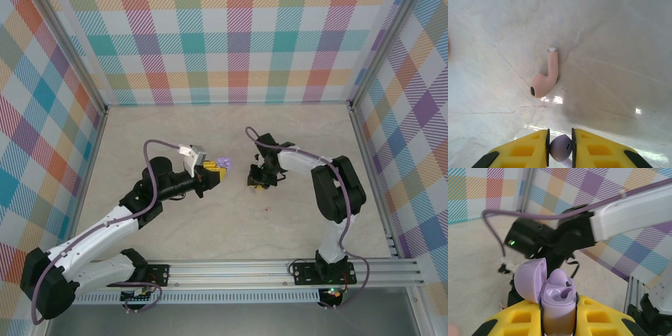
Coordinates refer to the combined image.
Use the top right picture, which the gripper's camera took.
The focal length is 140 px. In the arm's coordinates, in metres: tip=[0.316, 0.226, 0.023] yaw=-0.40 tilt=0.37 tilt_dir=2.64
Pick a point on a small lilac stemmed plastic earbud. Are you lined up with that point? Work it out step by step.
Small lilac stemmed plastic earbud: at (560, 147)
Where the gripper would land: (560, 136)
Offset right in the image ≈ 0.004 m
Offset up in the image ≈ 0.001 m
Image right, in the arm's axes = (cos(yaw), sin(yaw)) = (cos(-0.40), sin(-0.40)) = (0.921, -0.389)
Image up, in the arm's axes = (-sin(yaw), cos(yaw)) = (0.389, 0.921)
Move = offset right × image right + offset up × image up = 0.004 × (0.921, -0.389) + 0.001 × (0.389, 0.921) = (0.004, -0.001) m
Goal = tip + move = (0.316, 0.226) + (0.004, -0.001) = (0.320, 0.225) m
Distance to move = √(0.004² + (-0.001)²) = 0.004 m
Lined up (within 0.02 m)? 0.004 < 0.02, so yes
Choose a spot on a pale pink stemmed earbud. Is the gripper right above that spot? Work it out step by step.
Pale pink stemmed earbud: at (544, 81)
Where the gripper would land: (560, 136)
Offset right in the image ≈ -0.012 m
Offset up in the image ≈ 0.037 m
Image right, in the arm's axes = (cos(yaw), sin(yaw)) = (cos(-0.40), sin(-0.40)) = (0.921, -0.389)
Image up, in the arm's axes = (-sin(yaw), cos(yaw)) = (0.389, 0.921)
Move = offset right × image right + offset up × image up = -0.012 × (0.921, -0.389) + 0.037 × (0.389, 0.921) = (0.003, 0.039) m
Goal = tip + move = (0.316, 0.226) + (0.003, 0.039) = (0.319, 0.265) m
Distance to move = √(0.003² + 0.039²) = 0.039 m
Lined up (within 0.02 m)? 0.039 ≥ 0.02, so no
